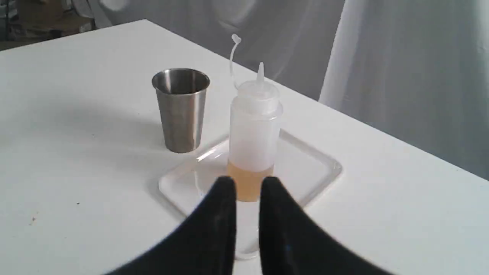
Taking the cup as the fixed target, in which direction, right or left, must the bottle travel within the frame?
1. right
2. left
2

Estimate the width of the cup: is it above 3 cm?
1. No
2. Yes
2

